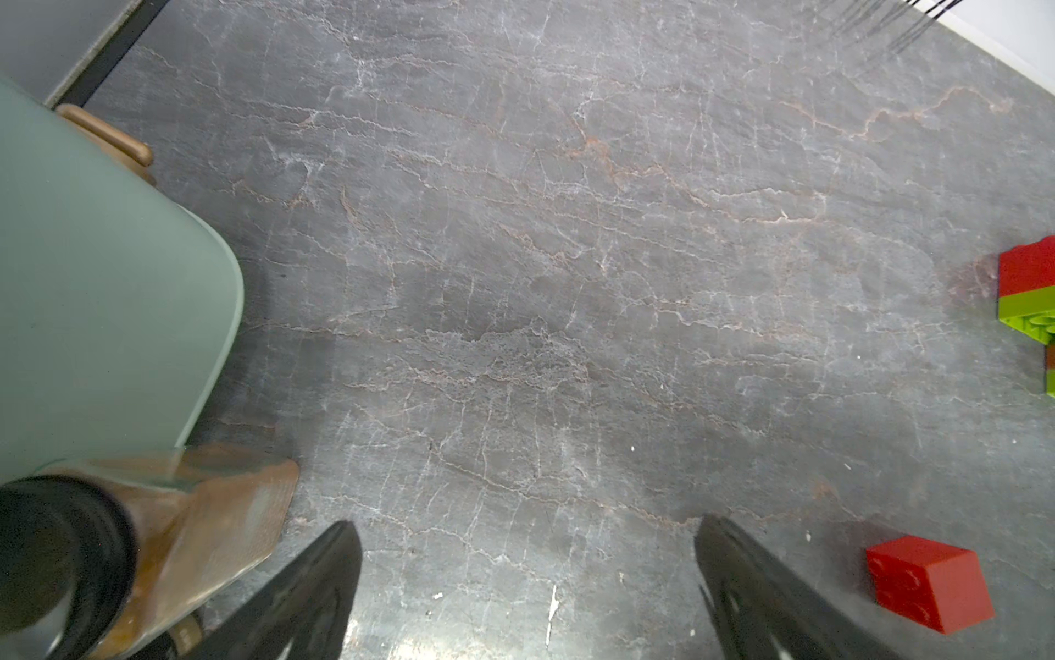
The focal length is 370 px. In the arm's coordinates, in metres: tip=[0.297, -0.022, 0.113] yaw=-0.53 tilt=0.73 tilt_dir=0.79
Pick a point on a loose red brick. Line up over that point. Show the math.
Loose red brick: at (928, 583)
Where the gripper would land: (480, 483)
Gap right in the image ≈ 0.243 m
Gap up in the image ≈ -0.052 m
Image right, in the arm's axes = (cos(yaw), sin(yaw)) = (cos(-0.53), sin(-0.53)) = (0.863, -0.506)
Image up, in the arm's axes = (-sin(yaw), cos(yaw)) = (0.506, 0.863)
Move = gap right × image right + gap up × image up = 0.243 × (0.863, -0.506) + (-0.052) × (0.506, 0.863) = (0.183, -0.168) m
Goal = tip + move = (0.297, -0.022) + (0.183, -0.168) = (0.480, -0.190) m
Length of the move = √(0.183² + (-0.168)²) = 0.248 m
Already lined up (within 0.02 m)? 0.248 ≥ 0.02, so no
